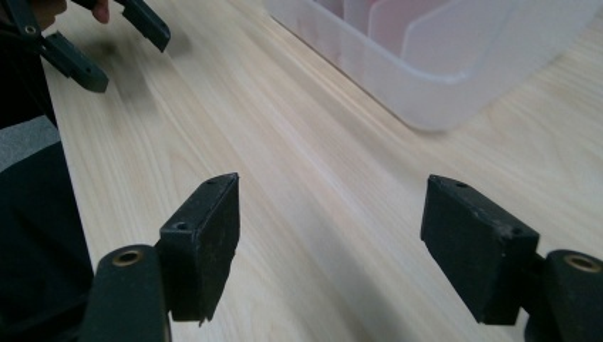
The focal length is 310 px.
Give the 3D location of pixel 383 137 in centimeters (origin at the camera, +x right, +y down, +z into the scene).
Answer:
(5.1, -2.1, 19.3)

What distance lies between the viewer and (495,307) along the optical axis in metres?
0.071

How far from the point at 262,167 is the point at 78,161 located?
14.5 centimetres

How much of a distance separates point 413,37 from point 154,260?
0.146 m

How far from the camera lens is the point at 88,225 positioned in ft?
0.642

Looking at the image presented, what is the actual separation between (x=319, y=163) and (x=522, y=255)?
0.432 feet

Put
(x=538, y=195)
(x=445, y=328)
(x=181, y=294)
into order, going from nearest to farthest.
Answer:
1. (x=181, y=294)
2. (x=445, y=328)
3. (x=538, y=195)

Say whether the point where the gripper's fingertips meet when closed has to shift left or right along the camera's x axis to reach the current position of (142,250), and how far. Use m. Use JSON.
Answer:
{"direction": "left", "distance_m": 0.043}

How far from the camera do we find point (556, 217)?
0.150 m

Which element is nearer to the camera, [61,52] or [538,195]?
[538,195]

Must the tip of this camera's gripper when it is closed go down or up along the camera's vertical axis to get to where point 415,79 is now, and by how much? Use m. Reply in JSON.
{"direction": "up", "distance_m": 0.051}

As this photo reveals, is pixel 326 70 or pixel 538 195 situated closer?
pixel 538 195

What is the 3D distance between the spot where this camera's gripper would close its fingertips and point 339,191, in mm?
67

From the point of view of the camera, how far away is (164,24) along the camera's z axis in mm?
255

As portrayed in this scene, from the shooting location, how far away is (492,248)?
6.9 centimetres

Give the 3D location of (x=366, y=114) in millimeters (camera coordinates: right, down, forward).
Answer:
(43, -37, 205)

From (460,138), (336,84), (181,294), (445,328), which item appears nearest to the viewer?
(181,294)

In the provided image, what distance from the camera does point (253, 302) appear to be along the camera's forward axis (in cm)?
15.3

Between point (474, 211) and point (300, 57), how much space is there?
20.4cm

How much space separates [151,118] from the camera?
241mm

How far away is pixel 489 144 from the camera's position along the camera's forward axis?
17.8cm

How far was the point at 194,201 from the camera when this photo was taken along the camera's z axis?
7.9 centimetres

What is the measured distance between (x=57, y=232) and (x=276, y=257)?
19.4 cm

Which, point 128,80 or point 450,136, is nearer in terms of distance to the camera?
point 450,136

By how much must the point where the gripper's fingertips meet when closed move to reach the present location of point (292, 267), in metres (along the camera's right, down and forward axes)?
(-0.013, 0.043, 0.047)

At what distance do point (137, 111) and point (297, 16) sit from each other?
148 millimetres

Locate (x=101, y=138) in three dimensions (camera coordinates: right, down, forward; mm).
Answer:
(-155, -25, 239)
